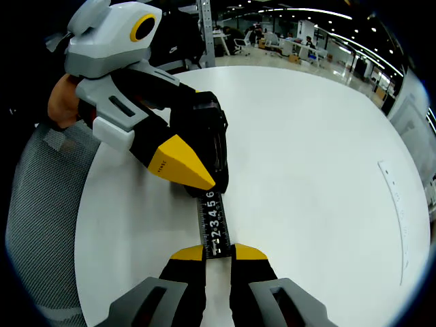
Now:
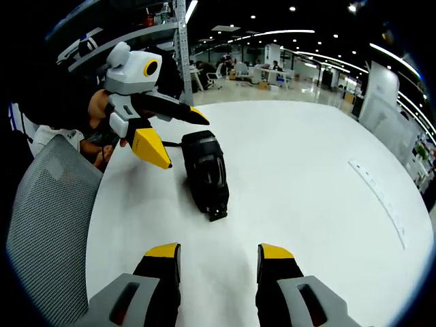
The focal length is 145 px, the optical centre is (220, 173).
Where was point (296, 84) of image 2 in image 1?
[328, 64]
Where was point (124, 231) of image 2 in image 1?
[111, 205]
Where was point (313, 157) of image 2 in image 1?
[341, 147]
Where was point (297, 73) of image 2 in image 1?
[330, 54]
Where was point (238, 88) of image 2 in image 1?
[266, 57]
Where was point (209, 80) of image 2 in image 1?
[236, 45]
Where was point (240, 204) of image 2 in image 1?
[243, 191]
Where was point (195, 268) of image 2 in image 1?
hidden
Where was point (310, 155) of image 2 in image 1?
[339, 144]
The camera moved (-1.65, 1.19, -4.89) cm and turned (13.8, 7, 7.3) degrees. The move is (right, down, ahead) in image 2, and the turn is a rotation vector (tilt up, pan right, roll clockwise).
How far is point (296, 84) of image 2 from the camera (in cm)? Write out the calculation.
Match in image 1: (328, 64)
Lens distortion: too large to triangulate
Depth ≈ 386.2 cm
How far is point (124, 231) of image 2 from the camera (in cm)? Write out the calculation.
Match in image 1: (111, 205)
Lens distortion: too large to triangulate
Depth ≈ 16.7 cm
